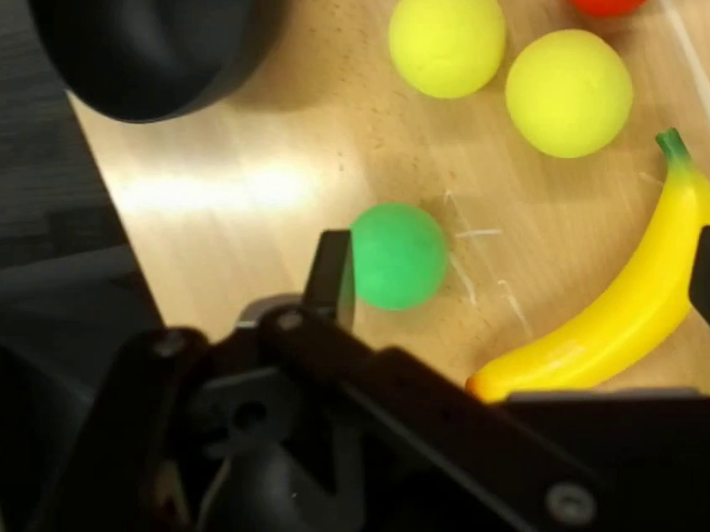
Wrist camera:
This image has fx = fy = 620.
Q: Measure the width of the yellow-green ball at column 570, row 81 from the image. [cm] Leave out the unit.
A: 5.3
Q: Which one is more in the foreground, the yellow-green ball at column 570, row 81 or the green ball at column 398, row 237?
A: yellow-green ball
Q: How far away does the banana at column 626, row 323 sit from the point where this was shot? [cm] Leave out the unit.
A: 29.7
